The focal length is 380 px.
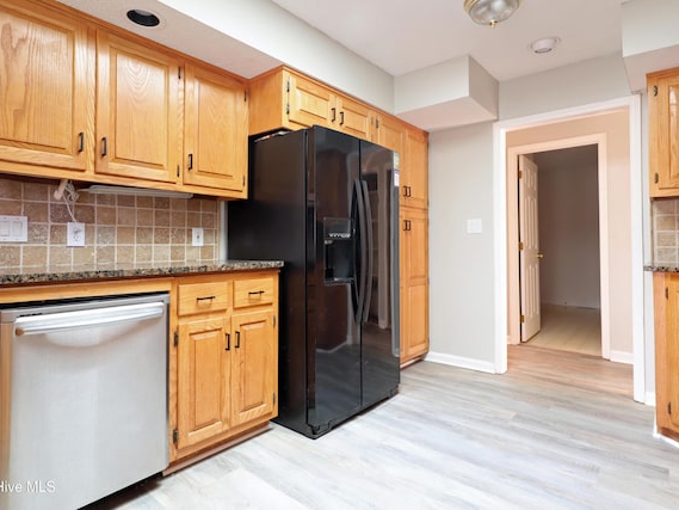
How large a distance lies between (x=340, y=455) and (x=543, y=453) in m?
1.05

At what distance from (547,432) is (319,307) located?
1507mm

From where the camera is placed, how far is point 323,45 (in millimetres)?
2523

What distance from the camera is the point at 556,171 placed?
24.5 ft

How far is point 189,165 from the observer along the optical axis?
2.11m

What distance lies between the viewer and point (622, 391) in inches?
115

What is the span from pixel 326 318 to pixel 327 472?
766 mm

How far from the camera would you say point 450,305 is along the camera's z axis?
359 centimetres

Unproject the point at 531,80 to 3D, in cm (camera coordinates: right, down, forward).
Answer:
(159, -145, 322)

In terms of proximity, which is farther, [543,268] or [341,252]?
[543,268]

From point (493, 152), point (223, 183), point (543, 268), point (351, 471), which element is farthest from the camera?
point (543, 268)

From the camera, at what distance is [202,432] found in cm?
182

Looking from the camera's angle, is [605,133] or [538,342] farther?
[538,342]

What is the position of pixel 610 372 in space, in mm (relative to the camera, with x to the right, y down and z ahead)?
(2330, 1008, 3365)

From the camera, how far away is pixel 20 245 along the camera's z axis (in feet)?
5.70

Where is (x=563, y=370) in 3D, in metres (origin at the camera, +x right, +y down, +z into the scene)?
(1.96, 1.01, 3.40)

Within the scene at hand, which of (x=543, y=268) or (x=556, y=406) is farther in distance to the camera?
(x=543, y=268)

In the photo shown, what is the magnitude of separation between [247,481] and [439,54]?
2998 millimetres

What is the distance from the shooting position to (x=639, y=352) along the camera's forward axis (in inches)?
107

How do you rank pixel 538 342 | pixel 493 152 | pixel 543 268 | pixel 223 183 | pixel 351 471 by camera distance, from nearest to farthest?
1. pixel 351 471
2. pixel 223 183
3. pixel 493 152
4. pixel 538 342
5. pixel 543 268

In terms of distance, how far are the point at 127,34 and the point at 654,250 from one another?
11.2 ft

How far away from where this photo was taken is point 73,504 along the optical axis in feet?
4.56

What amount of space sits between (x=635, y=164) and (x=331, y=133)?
214cm
